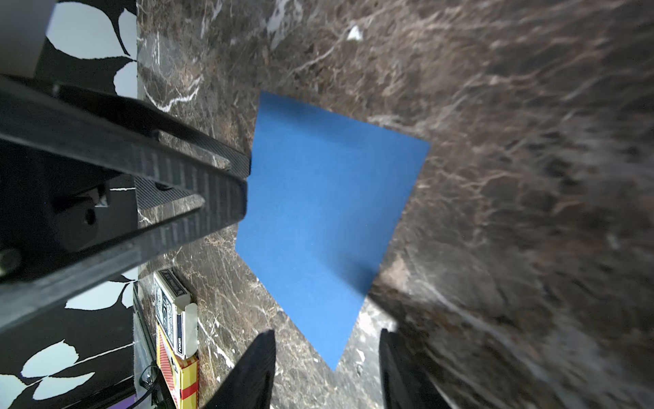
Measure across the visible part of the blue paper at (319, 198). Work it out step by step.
Physical size ~ 11.7 cm
Edges: (284, 310), (346, 117)
Apparent size = sqrt((346 - 284)**2 + (310 - 117)**2) = 203 px
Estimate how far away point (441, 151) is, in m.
0.08
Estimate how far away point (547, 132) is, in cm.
6.5
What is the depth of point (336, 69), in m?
0.11
